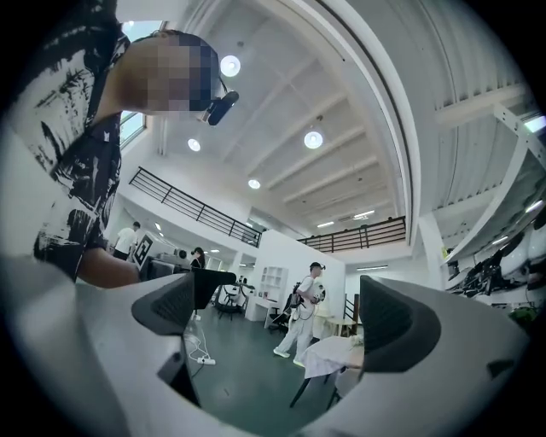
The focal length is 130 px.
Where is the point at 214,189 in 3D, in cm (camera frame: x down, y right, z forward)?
(-127.0, -271.6, 555.5)

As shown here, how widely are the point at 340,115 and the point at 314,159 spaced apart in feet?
6.55

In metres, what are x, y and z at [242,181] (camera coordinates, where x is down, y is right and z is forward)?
(-1.862, -1.637, 6.568)

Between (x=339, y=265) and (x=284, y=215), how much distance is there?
16.806 feet

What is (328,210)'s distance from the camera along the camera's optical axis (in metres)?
7.57

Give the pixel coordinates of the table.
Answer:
(337, 354)

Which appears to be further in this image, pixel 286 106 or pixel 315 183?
pixel 315 183

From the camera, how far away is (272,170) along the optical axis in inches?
243.38

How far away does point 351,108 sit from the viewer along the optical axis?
315.6cm

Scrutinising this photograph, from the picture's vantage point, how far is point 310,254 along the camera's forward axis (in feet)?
12.40

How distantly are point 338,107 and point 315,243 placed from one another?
17.991ft

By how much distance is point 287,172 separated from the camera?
5999 mm

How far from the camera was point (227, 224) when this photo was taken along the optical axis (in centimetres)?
554.4

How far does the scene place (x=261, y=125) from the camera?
4.32 meters

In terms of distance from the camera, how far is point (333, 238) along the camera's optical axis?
5.10m

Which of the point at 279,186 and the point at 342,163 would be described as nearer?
the point at 342,163

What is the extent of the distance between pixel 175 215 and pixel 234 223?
2475 millimetres
